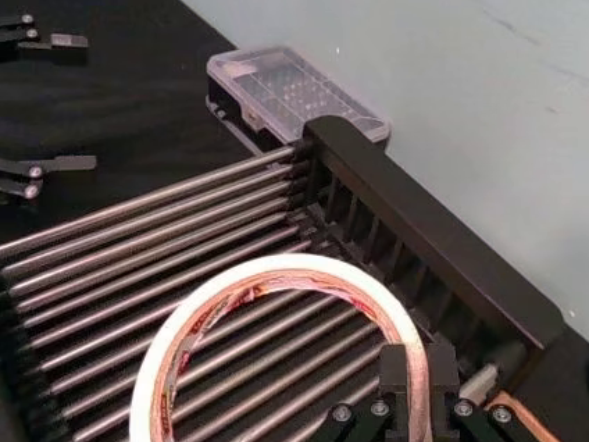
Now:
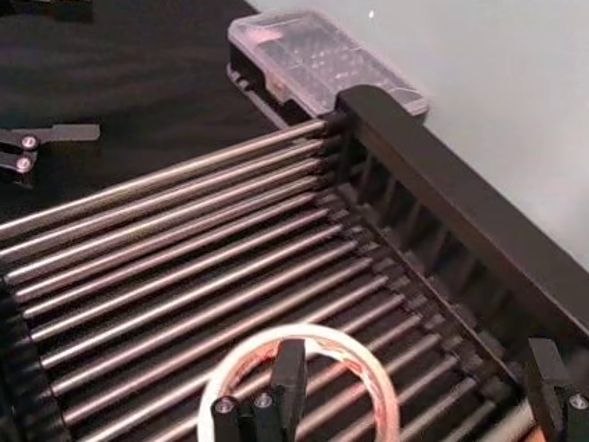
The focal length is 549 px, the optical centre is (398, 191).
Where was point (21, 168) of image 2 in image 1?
[29, 195]
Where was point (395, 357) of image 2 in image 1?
[360, 355]
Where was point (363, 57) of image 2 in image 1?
[330, 89]
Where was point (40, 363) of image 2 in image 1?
[40, 367]
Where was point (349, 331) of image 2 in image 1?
[317, 334]
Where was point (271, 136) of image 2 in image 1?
[247, 162]
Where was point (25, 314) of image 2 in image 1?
[26, 324]
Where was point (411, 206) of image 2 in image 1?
[371, 222]
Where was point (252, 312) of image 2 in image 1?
[230, 319]
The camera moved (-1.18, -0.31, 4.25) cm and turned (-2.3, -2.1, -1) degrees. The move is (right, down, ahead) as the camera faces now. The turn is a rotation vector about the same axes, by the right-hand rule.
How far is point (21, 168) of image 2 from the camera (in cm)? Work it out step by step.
Match in image 1: (29, 195)
Lens distortion: small
Corrected for the turn = (29, 195) rotated by (2.3, 2.1, 1) degrees = (57, 167)
Parallax in x = 57 − 21 = 36 px
Pixels from centre = 57 − 398 = -341 px
Depth = (focal length × move right − pixels from centre × move ahead) / parallax = (549 × (-1.18) − (-341) × 4.25) / 36 = (-647.82 − (-1449.25)) / 36 = 801.43 / 36 = 22.3 cm
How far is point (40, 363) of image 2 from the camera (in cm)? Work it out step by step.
Match in image 1: (40, 367)
Lens distortion: small
Corrected for the turn = (40, 367) rotated by (2.3, 2.1, 1) degrees = (69, 333)
Parallax in y = 333 − 363 = -30 px
Pixels from centre = 333 − 191 = 142 px
Depth = (focal length × move down − pixels from centre × move ahead) / parallax = (549 × (-0.31) − 142 × 4.25) / (-30) = (-170.19 − 603.5) / (-30) = -773.69 / (-30) = 25.8 cm
